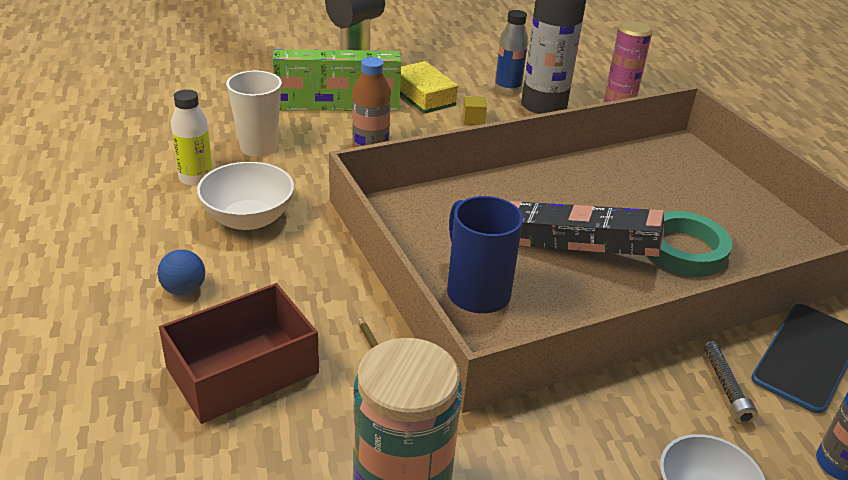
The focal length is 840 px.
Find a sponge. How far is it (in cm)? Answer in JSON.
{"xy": [427, 87], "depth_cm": 132.5}
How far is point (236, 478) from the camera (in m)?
0.768
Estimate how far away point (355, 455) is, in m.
0.713
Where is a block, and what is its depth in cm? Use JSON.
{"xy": [474, 110], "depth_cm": 129.9}
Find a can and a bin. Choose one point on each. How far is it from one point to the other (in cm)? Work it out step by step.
Can: pixel (628, 61), depth ≈ 132.8 cm
Bin: pixel (235, 342), depth ≈ 90.2 cm
Offset in the image plane ≈ 65.3 cm
Depth offset = 132.8 - 90.2 = 42.6 cm
Straight-line distance = sqrt(offset in the image plane^2 + depth offset^2) = sqrt(65.3^2 + 42.6^2) = 78.0 cm
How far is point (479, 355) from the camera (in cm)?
80.5
